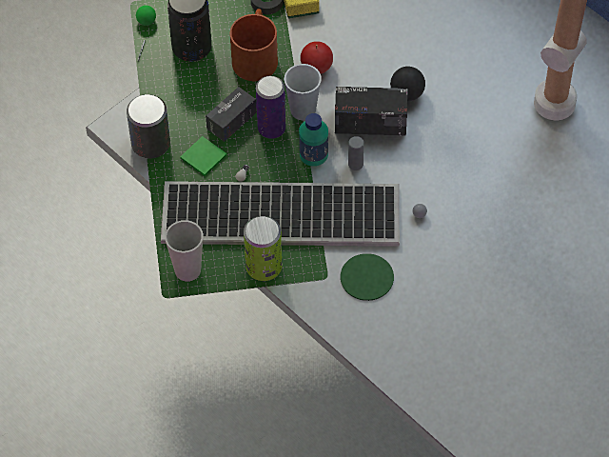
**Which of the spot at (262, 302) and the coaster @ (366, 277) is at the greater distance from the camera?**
The spot at (262, 302)

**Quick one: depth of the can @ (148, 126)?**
Around 3.65 m

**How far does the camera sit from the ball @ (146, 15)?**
Around 3.88 m

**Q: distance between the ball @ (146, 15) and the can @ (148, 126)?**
Around 0.32 m

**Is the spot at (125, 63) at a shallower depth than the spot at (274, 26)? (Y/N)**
N

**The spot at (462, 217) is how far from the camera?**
Around 3.66 m

